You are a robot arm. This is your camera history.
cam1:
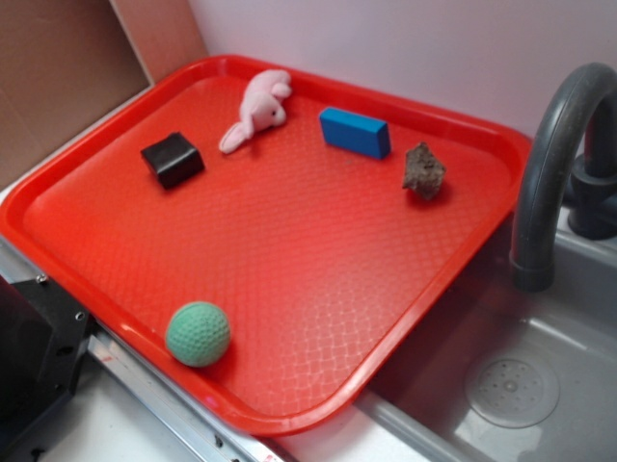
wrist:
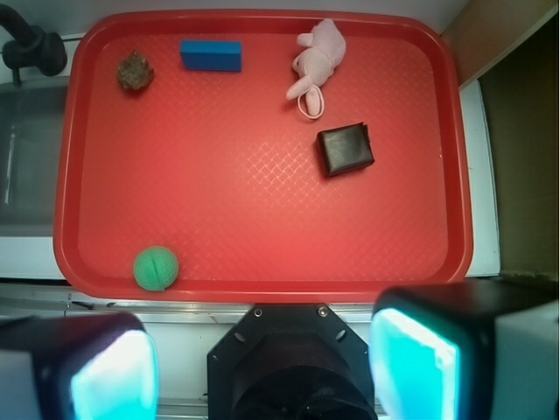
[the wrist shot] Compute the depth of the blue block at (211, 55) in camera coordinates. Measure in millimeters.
307 millimeters
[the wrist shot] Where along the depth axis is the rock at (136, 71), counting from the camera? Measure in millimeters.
305 millimeters
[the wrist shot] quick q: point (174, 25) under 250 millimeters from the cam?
no
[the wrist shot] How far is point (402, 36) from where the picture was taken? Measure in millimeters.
330 millimeters
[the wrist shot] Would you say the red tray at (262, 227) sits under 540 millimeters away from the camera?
yes
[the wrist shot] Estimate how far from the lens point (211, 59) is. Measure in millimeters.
312 millimeters
